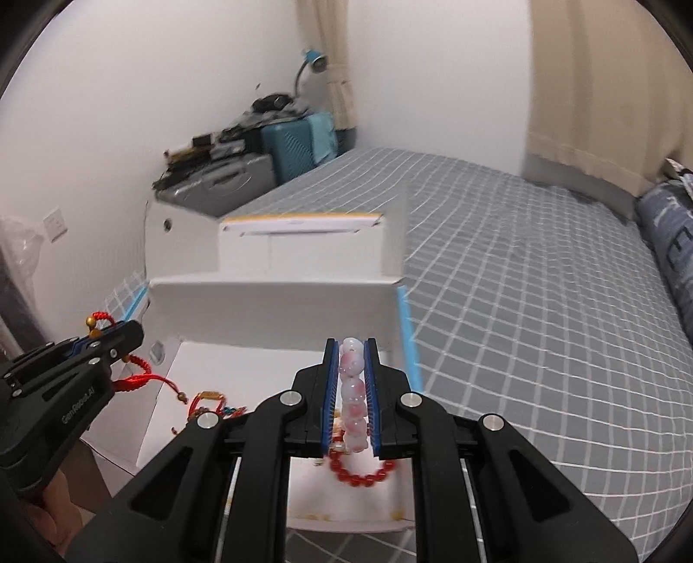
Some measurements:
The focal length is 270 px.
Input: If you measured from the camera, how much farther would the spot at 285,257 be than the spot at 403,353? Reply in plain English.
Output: In this image, the spot at 285,257 is behind the spot at 403,353 by roughly 0.277m.
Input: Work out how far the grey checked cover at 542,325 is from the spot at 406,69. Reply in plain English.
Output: The grey checked cover at 542,325 and the spot at 406,69 sit about 1.164m from each other.
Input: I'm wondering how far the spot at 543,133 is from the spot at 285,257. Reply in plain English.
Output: A string stretched from the spot at 285,257 to the spot at 543,133 would measure 0.999m.
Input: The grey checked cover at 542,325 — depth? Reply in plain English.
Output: The grey checked cover at 542,325 has a depth from the camera of 0.379m.
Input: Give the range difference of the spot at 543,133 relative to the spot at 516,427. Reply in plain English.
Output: The difference in camera distance, the spot at 543,133 minus the spot at 516,427, is 0.451m.
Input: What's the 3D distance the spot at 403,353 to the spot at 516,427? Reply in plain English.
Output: The spot at 403,353 and the spot at 516,427 are 0.189m apart.
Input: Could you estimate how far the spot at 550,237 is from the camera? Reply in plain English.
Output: The spot at 550,237 has a depth from the camera of 0.637m.
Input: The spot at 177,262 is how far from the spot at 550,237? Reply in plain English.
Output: The real-world distance between the spot at 550,237 and the spot at 177,262 is approximately 0.920m.
